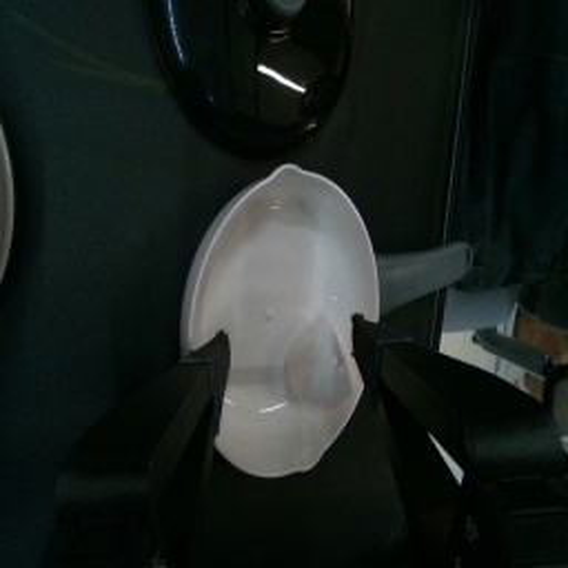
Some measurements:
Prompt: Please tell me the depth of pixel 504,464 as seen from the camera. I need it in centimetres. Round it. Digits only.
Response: 7

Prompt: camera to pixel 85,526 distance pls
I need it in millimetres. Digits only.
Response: 68

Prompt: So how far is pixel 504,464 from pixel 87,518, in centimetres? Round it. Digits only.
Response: 9

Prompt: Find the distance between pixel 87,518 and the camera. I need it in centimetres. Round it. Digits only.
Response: 7

